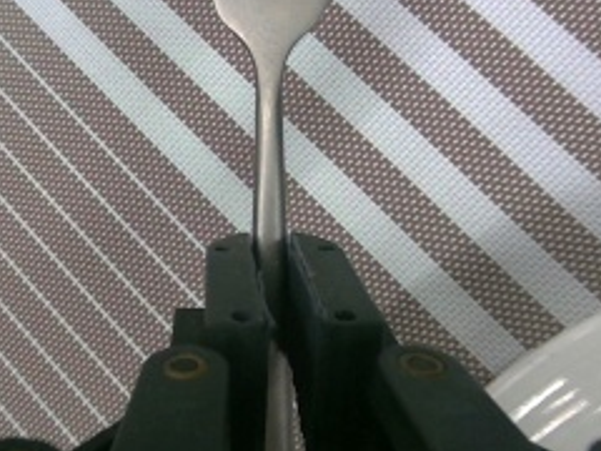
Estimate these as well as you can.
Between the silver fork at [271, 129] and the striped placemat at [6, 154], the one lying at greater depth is the striped placemat.
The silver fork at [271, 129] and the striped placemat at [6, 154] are five inches apart.
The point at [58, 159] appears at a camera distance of seven inches.
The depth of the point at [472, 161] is six inches.
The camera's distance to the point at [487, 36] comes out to six inches.
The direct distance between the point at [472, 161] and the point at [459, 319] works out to two inches.
